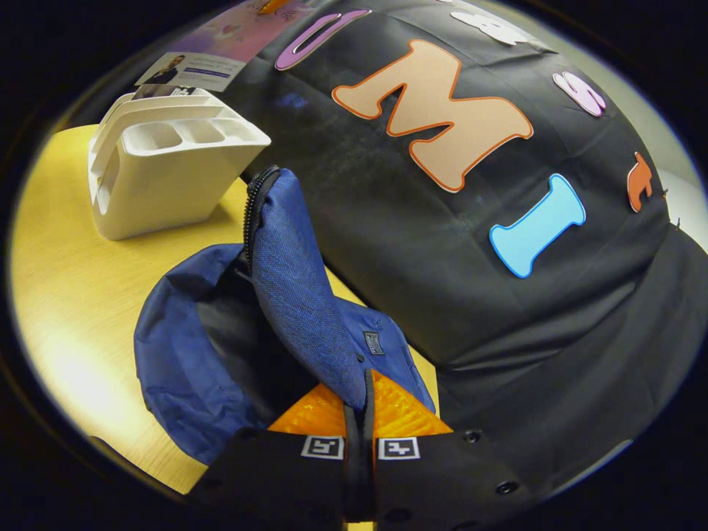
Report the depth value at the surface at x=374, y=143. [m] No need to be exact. Approximately 0.44 m
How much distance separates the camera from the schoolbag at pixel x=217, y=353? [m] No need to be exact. Approximately 0.18 m
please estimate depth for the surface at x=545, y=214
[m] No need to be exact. Approximately 0.41 m
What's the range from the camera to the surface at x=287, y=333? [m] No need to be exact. Approximately 0.09 m
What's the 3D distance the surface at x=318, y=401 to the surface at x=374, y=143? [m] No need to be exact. Approximately 0.51 m
